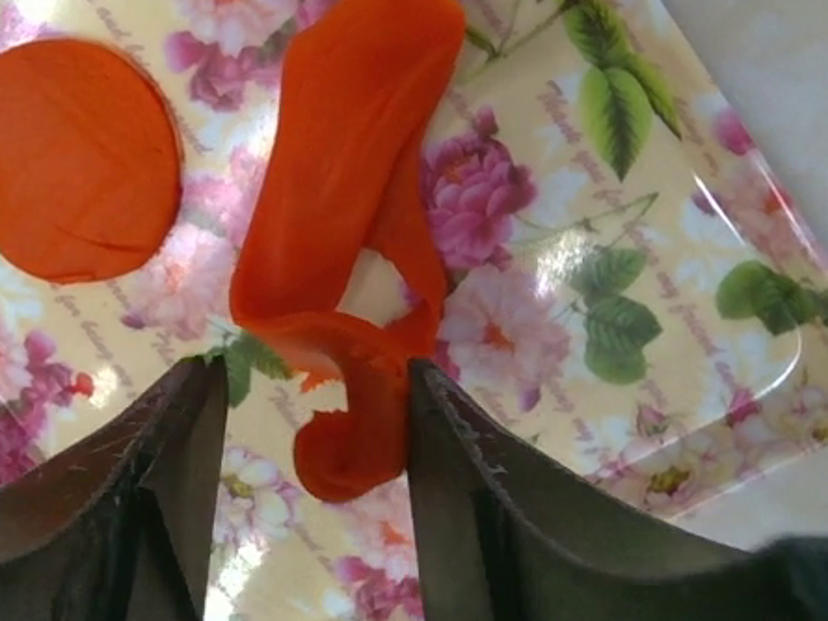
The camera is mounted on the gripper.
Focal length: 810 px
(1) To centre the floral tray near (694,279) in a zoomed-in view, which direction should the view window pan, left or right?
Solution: Right
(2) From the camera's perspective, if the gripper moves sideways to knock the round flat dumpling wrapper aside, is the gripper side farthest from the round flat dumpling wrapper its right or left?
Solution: Right
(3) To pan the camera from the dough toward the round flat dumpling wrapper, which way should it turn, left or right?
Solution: Left
